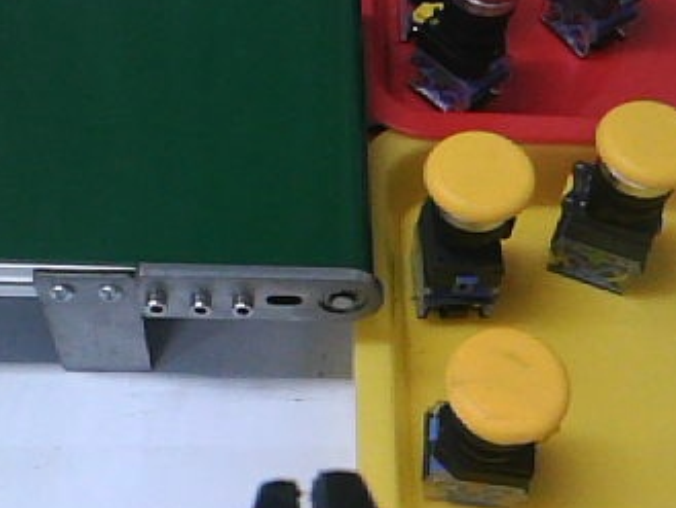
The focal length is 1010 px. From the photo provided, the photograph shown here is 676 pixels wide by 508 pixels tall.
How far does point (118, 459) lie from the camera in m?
0.36

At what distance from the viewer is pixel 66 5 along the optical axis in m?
0.38

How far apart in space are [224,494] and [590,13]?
268mm

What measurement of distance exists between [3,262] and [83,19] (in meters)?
0.11

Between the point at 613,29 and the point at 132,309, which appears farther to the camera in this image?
the point at 613,29

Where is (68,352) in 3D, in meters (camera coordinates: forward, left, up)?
(0.366, 0.098, -0.036)

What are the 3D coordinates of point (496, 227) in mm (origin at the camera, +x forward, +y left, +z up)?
(349, -54, 9)

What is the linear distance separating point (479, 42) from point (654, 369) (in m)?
0.15

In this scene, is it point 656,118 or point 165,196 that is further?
point 656,118

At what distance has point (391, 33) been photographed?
47.5 centimetres

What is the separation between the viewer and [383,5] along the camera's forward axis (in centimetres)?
47.2

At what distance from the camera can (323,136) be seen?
35.9 centimetres

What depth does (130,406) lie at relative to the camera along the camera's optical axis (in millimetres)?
373

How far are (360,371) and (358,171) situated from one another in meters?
0.07

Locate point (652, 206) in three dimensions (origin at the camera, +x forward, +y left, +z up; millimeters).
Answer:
(369, -113, 17)

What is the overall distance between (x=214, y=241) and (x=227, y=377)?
0.07 meters

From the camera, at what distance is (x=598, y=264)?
39.9 centimetres

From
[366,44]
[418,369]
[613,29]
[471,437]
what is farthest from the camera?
[613,29]

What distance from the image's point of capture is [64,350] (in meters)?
0.36

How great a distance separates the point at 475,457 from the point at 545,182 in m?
0.14

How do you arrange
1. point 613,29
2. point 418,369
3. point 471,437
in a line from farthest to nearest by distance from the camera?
point 613,29 → point 418,369 → point 471,437

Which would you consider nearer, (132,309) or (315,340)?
(132,309)

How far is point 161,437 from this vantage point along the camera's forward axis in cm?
36.8
